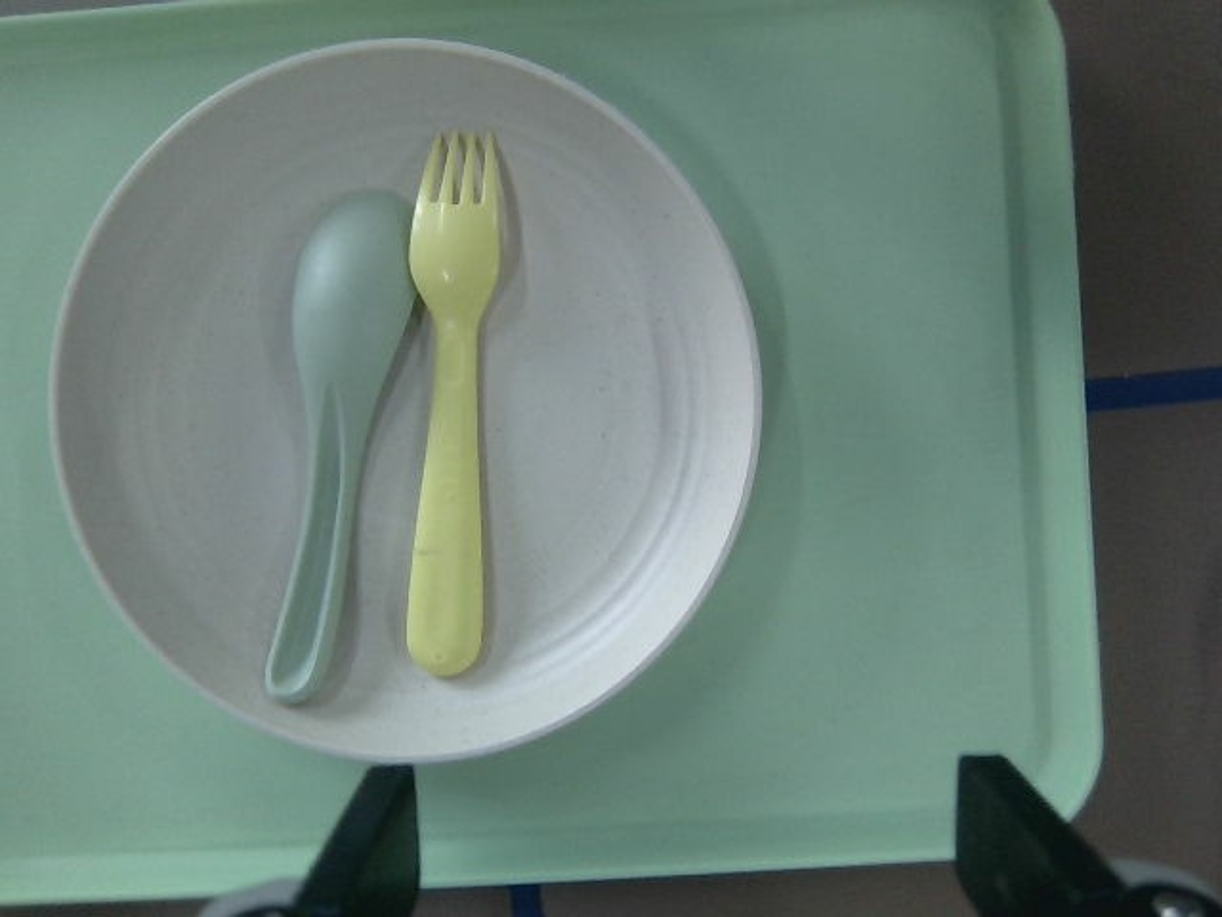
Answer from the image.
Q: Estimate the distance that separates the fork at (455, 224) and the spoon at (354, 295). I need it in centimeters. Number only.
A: 3.5
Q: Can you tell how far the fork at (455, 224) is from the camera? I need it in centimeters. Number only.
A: 25.4
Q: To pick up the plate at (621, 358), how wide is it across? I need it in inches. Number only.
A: 7.7
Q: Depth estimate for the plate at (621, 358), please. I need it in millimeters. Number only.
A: 269
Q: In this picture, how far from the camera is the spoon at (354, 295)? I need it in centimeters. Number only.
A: 25.4
